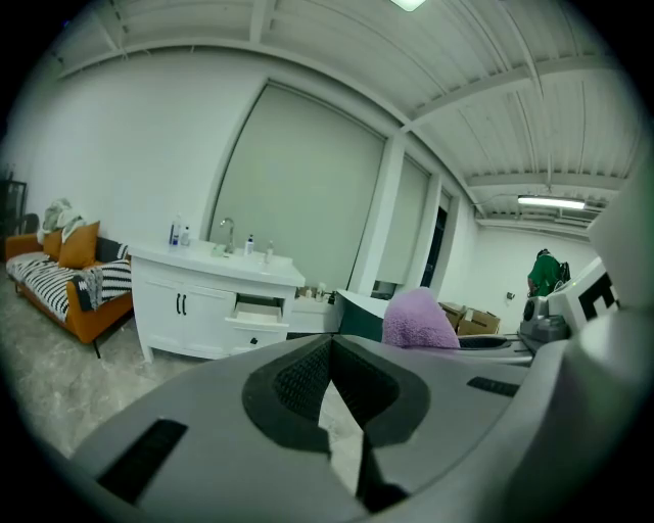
**Question:** Any cloth in view? Yes or no?
**Answer:** Yes.

**Question:** Which sits in front relative to the camera, the surface at (x=367, y=122) or the surface at (x=236, y=210)?
**Answer:** The surface at (x=236, y=210), it seems.

**Question:** If I'm looking through this camera, how far away is the white sink cabinet? Roughly is fine.
**Answer:** Its depth is about 64 cm.

